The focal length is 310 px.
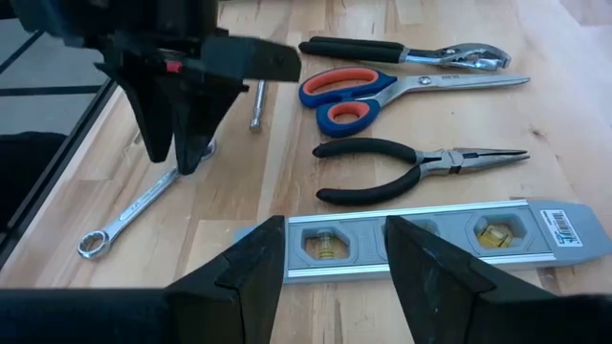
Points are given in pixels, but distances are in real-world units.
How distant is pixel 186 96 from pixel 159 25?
4.5 cm

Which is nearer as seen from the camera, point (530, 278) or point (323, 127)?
point (530, 278)

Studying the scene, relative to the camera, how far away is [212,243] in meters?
0.217

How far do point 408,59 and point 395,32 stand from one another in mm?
66

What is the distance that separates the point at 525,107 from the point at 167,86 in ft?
0.919

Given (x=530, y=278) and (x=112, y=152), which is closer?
(x=530, y=278)

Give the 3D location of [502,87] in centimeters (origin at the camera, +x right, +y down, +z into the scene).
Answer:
(17.5, -7.7, 27.5)

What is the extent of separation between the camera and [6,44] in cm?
197.7

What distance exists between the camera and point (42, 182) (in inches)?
10.50

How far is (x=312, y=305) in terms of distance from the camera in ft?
0.609

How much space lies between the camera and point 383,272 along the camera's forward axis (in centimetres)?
18.1

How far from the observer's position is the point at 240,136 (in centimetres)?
27.4

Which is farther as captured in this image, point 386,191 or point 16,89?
point 16,89

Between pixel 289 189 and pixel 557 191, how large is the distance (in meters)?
0.188

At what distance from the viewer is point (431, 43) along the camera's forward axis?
12.75 inches

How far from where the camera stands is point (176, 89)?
0.644 feet

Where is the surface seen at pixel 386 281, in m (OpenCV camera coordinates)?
(0.048, 0.067, 0.189)
